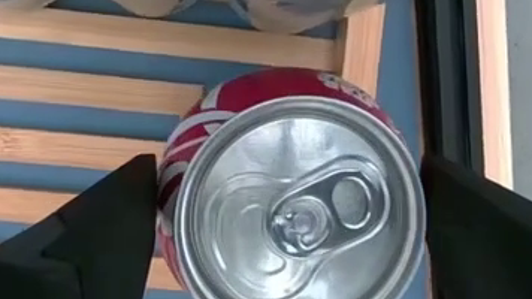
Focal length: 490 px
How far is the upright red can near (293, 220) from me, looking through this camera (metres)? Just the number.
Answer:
0.097
